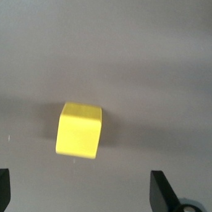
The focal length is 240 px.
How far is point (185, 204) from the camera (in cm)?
11.0
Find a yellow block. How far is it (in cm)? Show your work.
Position in the image: (79, 130)
Endpoints: (75, 156), (83, 104)
Apparent span = sqrt((83 - 75)^2 + (156 - 104)^2) = 53 px
Physical span: about 6.8 cm
Distance = focal length * physical span / apparent span = 240 * 6.8 / 53 = 30.8 cm
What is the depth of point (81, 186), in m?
0.356
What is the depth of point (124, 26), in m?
0.294
